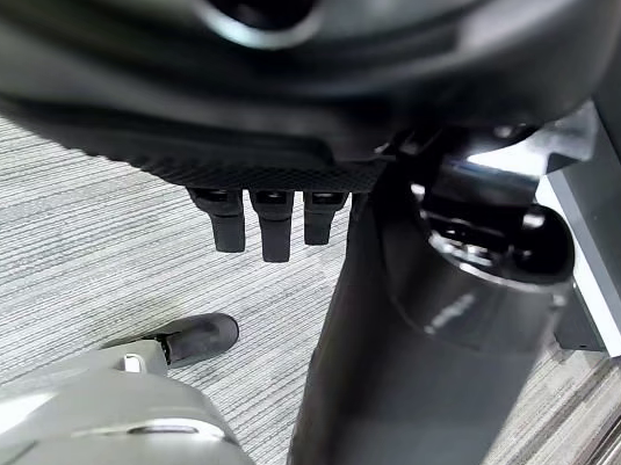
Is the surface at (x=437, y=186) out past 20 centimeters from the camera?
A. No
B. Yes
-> A.
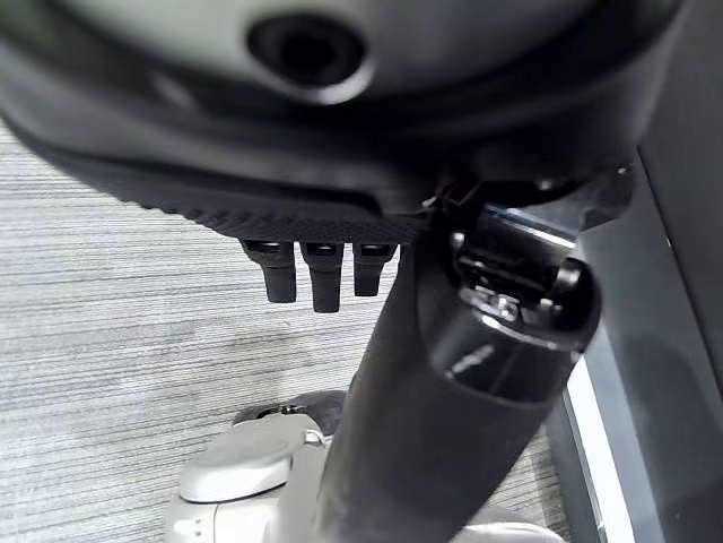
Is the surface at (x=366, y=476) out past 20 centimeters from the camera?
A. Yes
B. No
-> B.
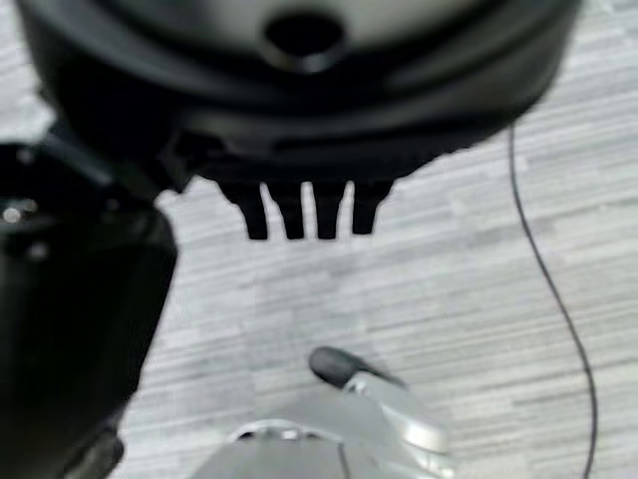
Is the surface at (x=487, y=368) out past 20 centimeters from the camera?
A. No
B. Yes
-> B.
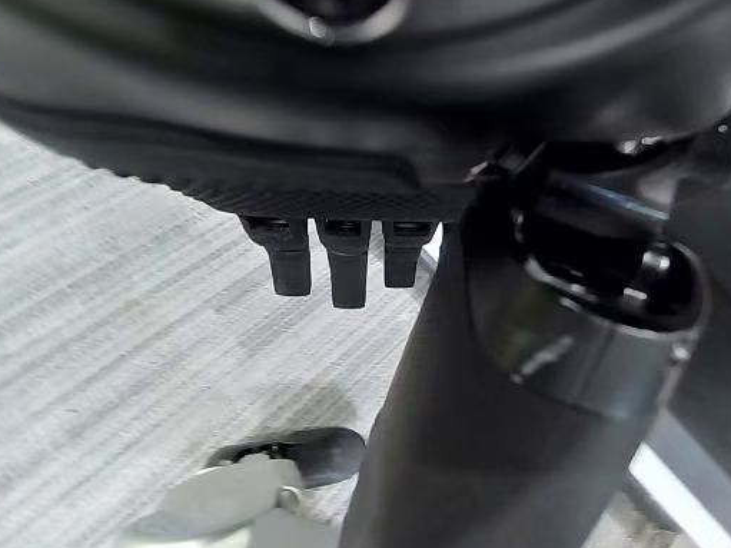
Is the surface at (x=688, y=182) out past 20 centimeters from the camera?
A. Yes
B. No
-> B.
